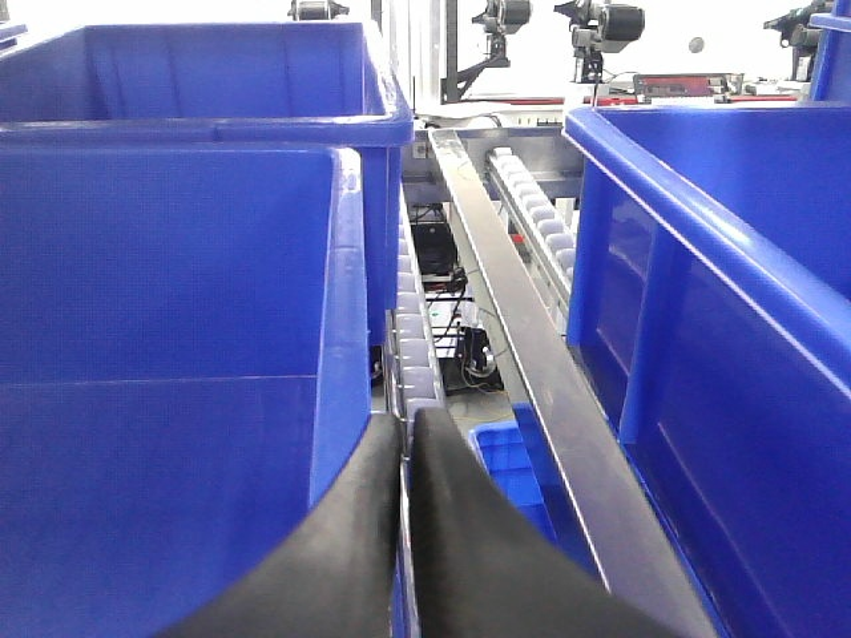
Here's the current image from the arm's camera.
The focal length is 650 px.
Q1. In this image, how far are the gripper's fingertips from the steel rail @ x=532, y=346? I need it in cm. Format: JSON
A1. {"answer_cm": 32.0}

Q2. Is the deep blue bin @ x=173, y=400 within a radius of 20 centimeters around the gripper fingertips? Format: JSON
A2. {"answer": false}

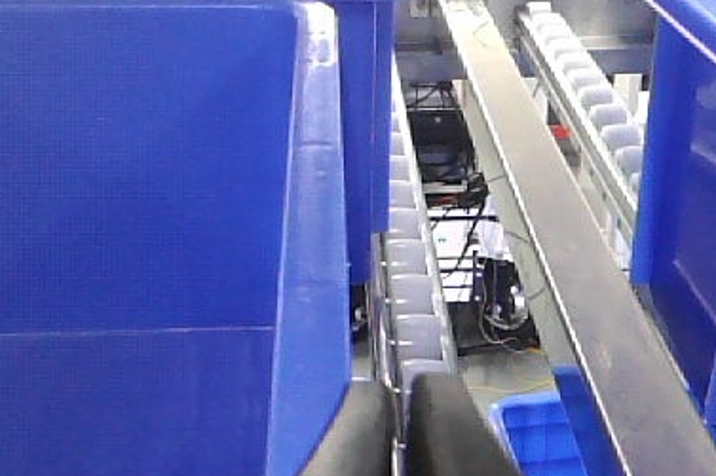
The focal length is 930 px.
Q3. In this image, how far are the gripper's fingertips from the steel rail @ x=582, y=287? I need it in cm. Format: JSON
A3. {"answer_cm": 32.2}

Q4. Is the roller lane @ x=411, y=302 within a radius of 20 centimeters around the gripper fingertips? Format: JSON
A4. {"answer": false}

